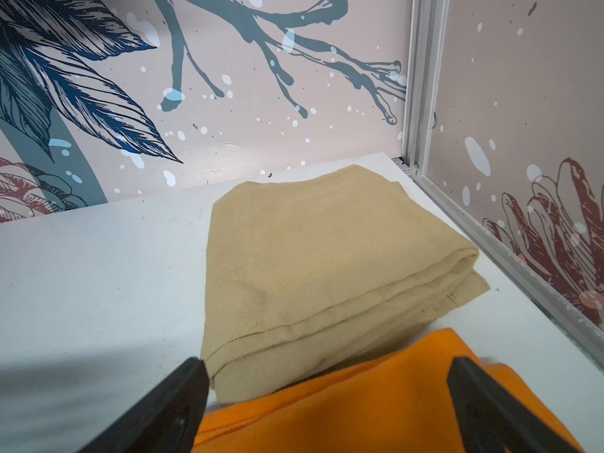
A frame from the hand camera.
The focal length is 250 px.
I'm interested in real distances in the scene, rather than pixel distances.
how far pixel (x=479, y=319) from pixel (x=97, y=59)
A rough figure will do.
23 inches.
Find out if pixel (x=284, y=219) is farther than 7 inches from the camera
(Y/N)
Y.
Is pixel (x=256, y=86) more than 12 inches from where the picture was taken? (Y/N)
Y.
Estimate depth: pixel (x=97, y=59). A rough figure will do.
16 inches.
